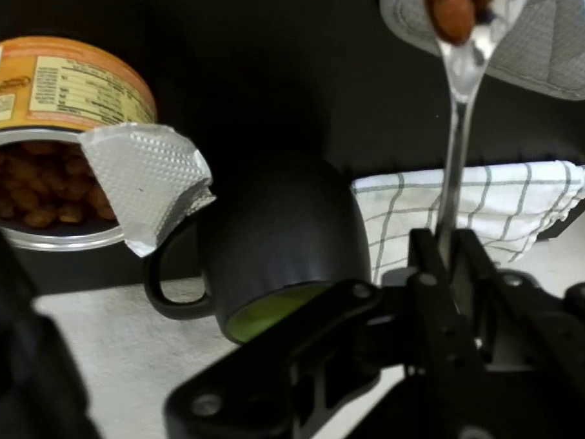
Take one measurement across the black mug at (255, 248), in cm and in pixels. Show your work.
Actual size ≈ 13.5 cm
Edges: (150, 301), (355, 200)
Apparent size = √((355 - 150)² + (301 - 200)²) = 229 px
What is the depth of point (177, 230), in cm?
30.1
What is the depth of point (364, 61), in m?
0.271
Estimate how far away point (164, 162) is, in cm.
20.9
